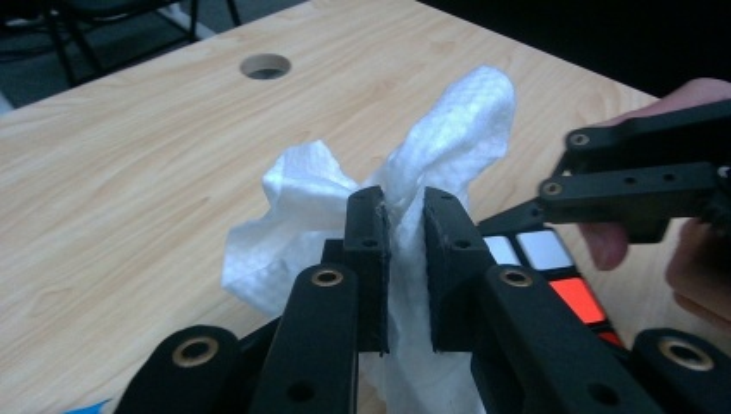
Estimate the real-world distance between the point at column 342, row 133 and the crumpled white wipe near column 447, row 121. Measure in centimeters.
=> Approximately 21.7 centimetres.
Estimate the real-world distance between the point at column 93, row 166 and the point at column 464, row 37. Measure in centimeters.
=> Approximately 39.2 centimetres.
Estimate the real-world distance between the point at column 142, row 114 and the point at column 224, row 109. Measure in centimeters.
=> Approximately 6.7 centimetres.
Estimate the real-world distance between the point at column 9, row 194 and the point at column 435, row 209. Measure in centimeters.
=> Approximately 30.1 centimetres.
I want to know how far the crumpled white wipe near column 447, row 121 is from the camera. Measure in centimeters.
=> Approximately 10.2 centimetres.
What distance is the point at column 464, row 37 from the camera at, in centimeters?
=> Approximately 43.5 centimetres.
Depth-wise, the point at column 435, row 209 or the point at column 142, row 114: which comes first?
=> The point at column 435, row 209.
